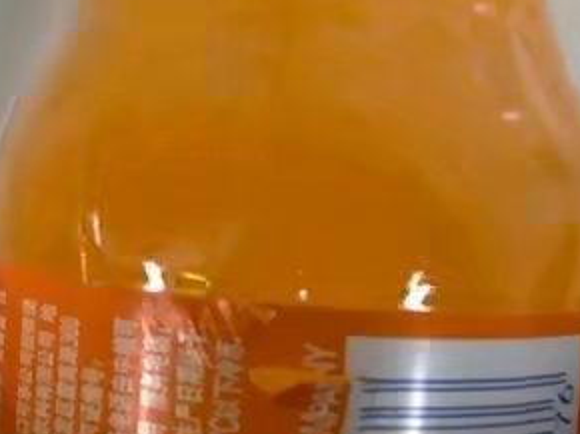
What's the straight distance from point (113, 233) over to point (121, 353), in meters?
Somewhere around 0.009 meters.

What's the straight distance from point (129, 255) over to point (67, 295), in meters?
Somewhere around 0.006 meters.

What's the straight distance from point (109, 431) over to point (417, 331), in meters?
Somewhere around 0.024 meters.

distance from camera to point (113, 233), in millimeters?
Somewhere near 61 millimeters.

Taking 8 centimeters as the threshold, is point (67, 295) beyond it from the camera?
no

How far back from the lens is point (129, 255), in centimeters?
Its depth is about 6.0 centimeters.

